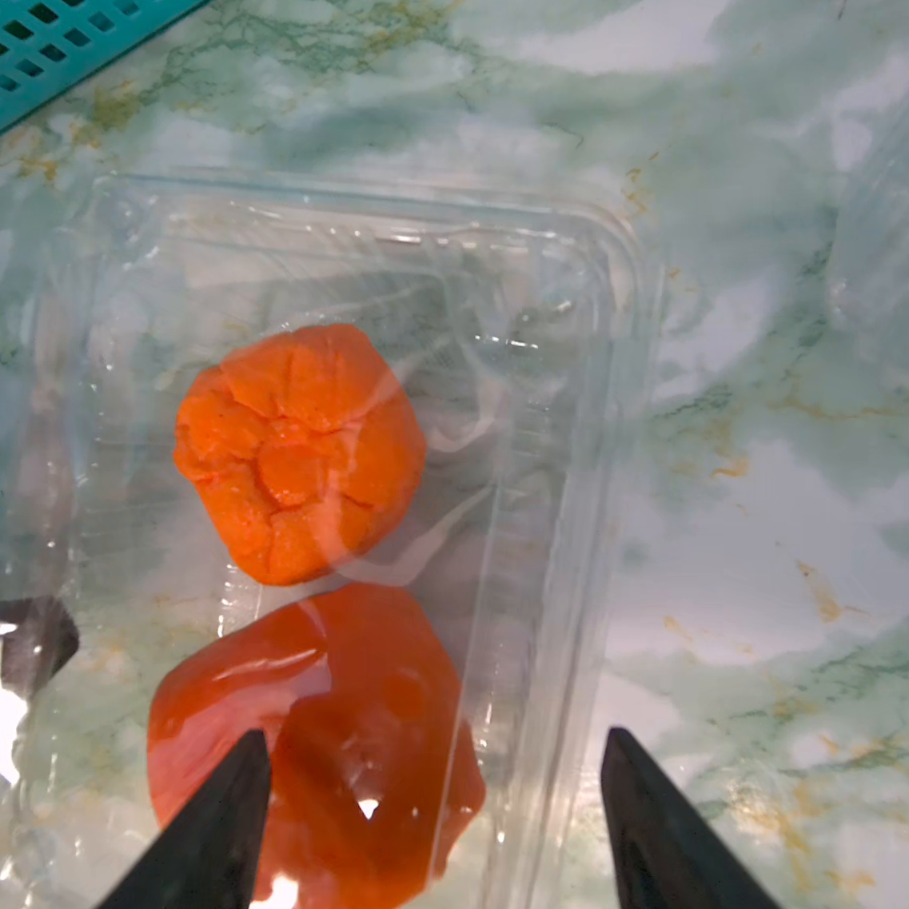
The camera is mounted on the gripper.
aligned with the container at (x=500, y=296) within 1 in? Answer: no
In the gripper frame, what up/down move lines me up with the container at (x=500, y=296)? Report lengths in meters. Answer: Up by 0.052 m.
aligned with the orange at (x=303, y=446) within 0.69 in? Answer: no
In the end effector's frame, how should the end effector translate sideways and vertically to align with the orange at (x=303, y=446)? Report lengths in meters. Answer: Left by 0.030 m / up by 0.030 m.
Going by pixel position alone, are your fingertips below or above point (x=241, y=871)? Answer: Above.
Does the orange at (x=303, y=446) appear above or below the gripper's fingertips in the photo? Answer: Above.
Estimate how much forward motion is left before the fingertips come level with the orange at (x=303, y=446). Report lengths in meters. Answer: About 0.057 m.
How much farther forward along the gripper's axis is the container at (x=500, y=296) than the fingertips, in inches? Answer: About 4.6 in.
